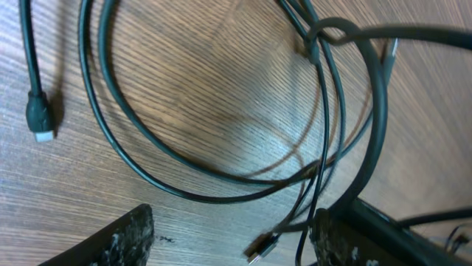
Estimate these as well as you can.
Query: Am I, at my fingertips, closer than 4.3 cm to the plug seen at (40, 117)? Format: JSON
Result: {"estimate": false}
